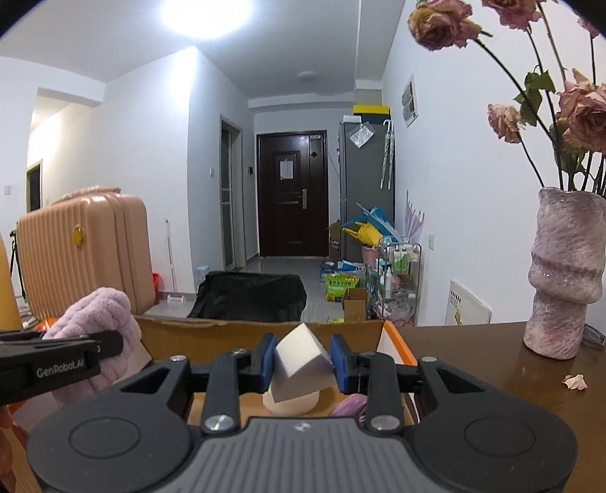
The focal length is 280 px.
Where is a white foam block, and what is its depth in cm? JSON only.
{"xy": [302, 363], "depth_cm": 11.4}
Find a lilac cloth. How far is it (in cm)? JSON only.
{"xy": [106, 308], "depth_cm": 16.7}
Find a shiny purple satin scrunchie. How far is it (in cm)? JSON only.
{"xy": [354, 406], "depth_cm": 17.0}
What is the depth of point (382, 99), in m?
2.867
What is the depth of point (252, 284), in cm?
117.7
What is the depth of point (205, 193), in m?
2.804
